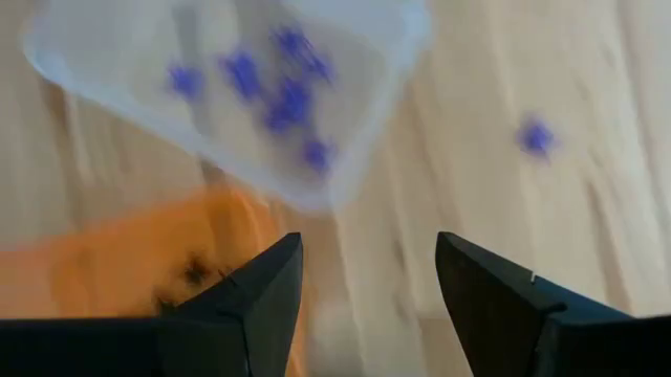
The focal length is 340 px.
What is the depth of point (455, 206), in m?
0.24
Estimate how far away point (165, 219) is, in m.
0.24
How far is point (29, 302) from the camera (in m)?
0.24
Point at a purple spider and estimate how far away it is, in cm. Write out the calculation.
Pixel: (187, 79)
Edges: (170, 80), (202, 86)
Size in the image = sqrt((202 - 170)^2 + (86 - 80)^2) = 33 px
Physical size: about 2.3 cm
Depth = focal length * physical size / size in the image = 340 * 2.3 / 33 = 23.7 cm
